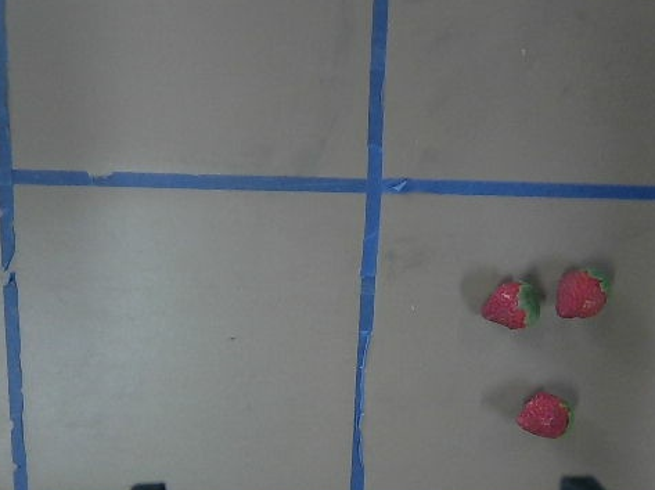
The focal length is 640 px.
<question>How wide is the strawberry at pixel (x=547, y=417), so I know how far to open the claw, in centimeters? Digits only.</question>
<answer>3.0</answer>
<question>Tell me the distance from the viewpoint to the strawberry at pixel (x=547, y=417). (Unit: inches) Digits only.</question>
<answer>17.0</answer>
